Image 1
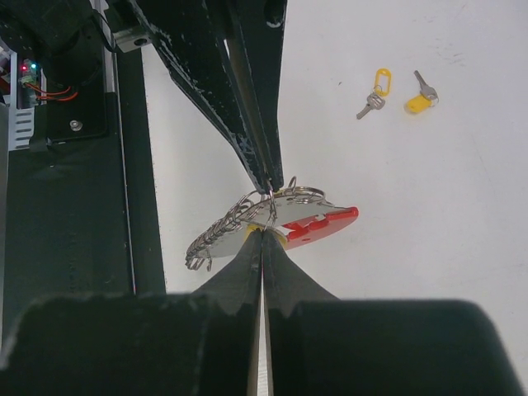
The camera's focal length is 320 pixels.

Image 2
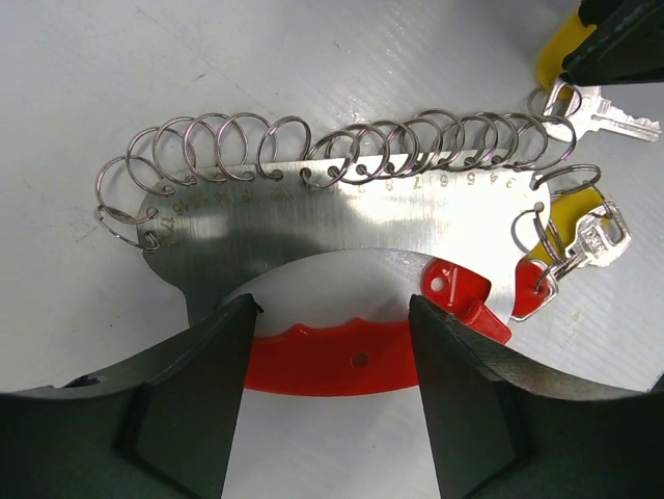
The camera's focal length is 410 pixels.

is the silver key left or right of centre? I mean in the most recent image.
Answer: Right
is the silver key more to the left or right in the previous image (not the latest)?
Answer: Right
